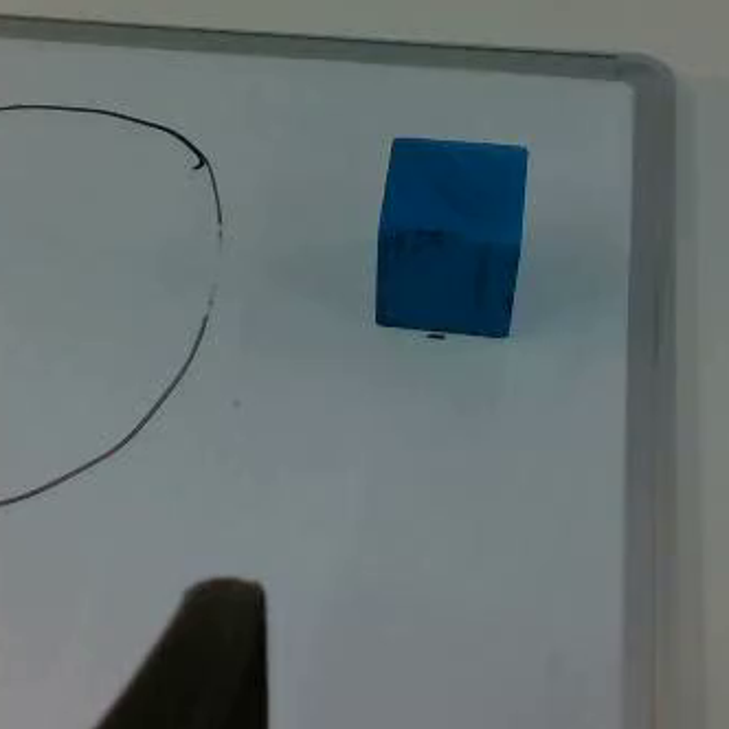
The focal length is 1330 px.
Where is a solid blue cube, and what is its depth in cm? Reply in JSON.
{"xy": [453, 196], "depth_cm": 46.0}
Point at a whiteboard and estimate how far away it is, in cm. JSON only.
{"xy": [5, 284], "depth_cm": 51.4}
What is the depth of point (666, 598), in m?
0.41
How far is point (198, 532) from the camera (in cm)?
43.6
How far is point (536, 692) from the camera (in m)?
0.39
